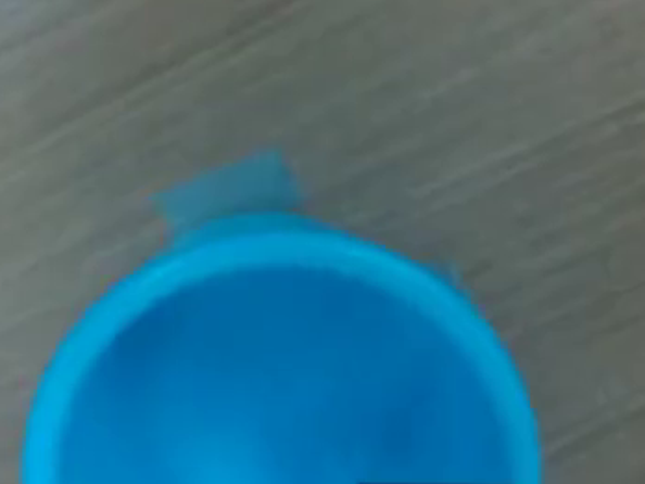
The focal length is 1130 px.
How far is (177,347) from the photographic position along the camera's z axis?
0.915ft

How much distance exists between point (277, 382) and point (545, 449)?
73 millimetres

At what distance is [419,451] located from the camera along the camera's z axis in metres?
0.270

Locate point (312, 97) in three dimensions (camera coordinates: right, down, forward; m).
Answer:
(-0.003, -0.035, 0.278)

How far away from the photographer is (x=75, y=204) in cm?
27.7

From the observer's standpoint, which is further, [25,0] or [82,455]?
[25,0]

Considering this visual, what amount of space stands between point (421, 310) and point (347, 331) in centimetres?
7.0

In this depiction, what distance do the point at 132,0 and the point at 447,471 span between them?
0.132 m

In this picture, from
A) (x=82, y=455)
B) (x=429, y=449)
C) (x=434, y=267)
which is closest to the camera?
(x=82, y=455)

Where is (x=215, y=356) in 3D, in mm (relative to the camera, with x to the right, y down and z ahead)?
(-27, 29, 282)

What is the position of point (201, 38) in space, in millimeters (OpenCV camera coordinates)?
(-29, -49, 272)

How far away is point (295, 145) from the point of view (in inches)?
11.00

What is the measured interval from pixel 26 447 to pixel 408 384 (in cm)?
10.5

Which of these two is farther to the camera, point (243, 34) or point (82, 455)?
point (243, 34)

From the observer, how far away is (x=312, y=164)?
0.921ft

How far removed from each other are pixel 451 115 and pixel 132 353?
97mm

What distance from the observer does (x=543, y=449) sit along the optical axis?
11.83 inches

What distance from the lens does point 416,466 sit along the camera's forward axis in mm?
271

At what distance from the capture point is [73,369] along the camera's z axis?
0.674 ft

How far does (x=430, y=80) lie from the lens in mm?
279

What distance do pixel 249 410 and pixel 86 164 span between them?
74mm

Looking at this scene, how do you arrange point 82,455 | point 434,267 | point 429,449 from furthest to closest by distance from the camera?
point 434,267
point 429,449
point 82,455
